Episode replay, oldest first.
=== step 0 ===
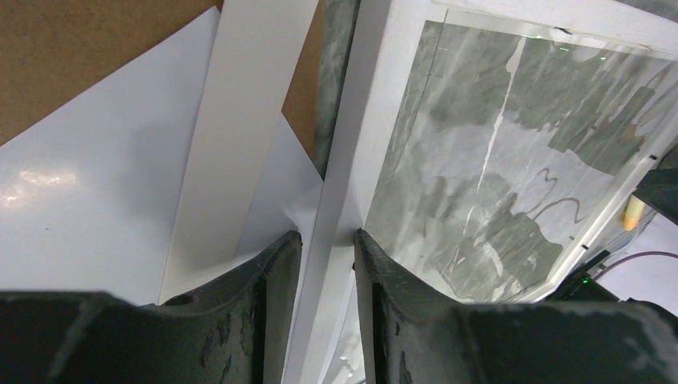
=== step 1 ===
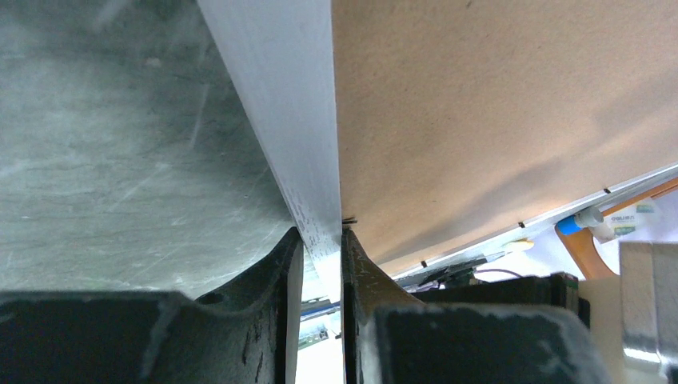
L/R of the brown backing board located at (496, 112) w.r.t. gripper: right
